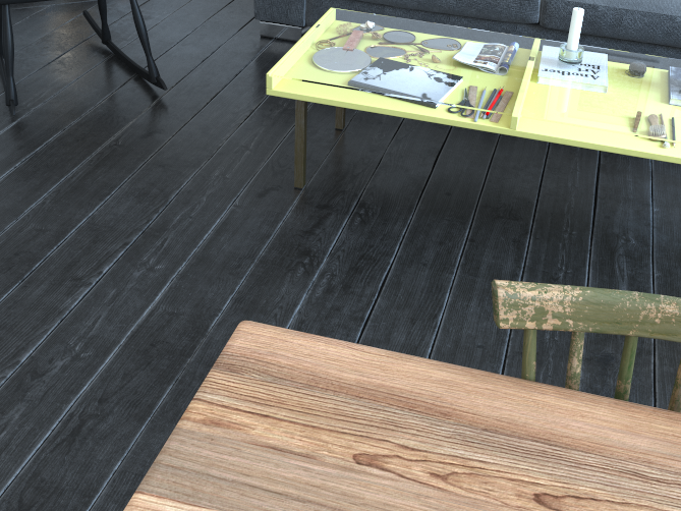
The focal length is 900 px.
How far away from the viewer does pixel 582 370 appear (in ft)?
6.95

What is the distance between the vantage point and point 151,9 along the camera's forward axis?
13.1 ft

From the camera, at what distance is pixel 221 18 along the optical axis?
393 cm

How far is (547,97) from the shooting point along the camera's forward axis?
11.7 metres

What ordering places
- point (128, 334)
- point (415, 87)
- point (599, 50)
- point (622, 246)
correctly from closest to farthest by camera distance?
point (128, 334), point (622, 246), point (415, 87), point (599, 50)

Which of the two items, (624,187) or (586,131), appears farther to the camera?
(624,187)

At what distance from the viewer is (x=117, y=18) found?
387 centimetres

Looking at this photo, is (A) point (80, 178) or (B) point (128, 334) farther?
(A) point (80, 178)

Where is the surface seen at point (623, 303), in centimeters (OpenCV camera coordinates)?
(32, 5, 100)

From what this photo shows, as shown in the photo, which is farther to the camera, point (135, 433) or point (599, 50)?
point (599, 50)

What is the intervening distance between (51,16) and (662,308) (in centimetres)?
345

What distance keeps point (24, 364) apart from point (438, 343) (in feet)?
3.08

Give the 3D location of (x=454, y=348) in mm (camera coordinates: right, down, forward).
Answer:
(274, 221, 2171)

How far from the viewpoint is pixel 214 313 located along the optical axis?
88.6 inches

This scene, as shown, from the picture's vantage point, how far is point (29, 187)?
2.70 m

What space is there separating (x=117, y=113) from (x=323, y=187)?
854mm

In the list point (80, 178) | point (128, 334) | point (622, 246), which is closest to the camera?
point (128, 334)

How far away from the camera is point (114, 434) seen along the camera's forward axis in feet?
6.32

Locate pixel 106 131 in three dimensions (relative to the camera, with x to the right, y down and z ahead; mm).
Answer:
(-776, -413, 3009)

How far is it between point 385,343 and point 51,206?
109 centimetres

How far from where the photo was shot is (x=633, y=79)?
38.8 ft

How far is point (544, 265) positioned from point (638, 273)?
10.3 inches

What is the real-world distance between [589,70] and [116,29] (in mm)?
9376
